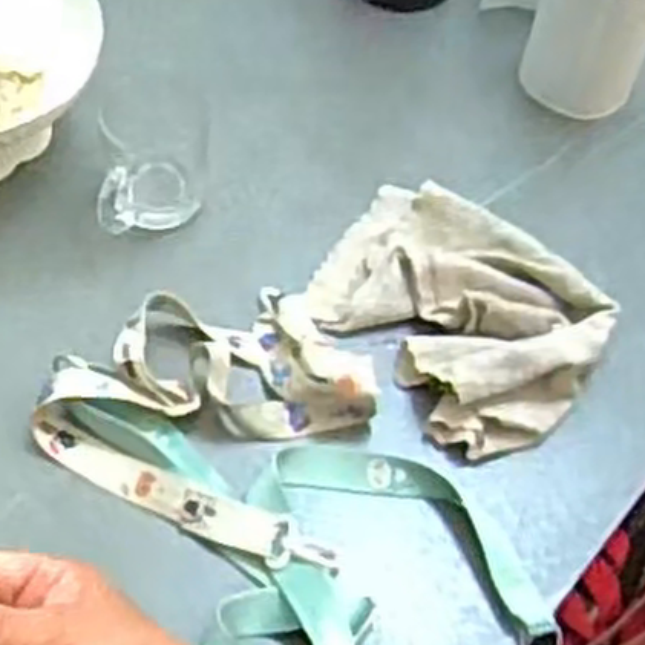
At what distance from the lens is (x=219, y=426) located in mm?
696

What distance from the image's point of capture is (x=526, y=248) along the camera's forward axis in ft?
2.46

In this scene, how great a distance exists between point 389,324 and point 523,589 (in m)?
0.18

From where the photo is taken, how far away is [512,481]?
712 mm

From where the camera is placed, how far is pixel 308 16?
0.91 meters

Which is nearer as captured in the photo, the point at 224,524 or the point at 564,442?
the point at 224,524

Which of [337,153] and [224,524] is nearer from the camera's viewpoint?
[224,524]

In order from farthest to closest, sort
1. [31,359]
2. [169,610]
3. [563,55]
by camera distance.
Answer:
1. [563,55]
2. [31,359]
3. [169,610]

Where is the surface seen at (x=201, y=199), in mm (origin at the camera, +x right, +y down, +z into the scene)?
(-84, -84, 779)

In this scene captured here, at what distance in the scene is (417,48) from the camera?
0.89 meters

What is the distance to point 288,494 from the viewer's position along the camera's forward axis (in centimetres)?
67.0

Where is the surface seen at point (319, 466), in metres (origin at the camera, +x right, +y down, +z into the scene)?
(-0.002, 0.084, 0.678)

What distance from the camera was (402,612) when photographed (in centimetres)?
65.0

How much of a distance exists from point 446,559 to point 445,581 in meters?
0.01

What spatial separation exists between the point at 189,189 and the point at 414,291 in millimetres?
175

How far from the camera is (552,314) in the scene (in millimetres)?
711

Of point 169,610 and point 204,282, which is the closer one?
point 169,610

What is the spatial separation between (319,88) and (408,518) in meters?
0.35

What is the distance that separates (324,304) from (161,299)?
0.11m

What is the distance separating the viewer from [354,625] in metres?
0.64

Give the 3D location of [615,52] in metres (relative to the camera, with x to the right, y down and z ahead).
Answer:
(0.210, -0.193, 0.807)

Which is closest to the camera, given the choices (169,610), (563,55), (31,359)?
(169,610)

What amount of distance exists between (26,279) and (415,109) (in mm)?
316
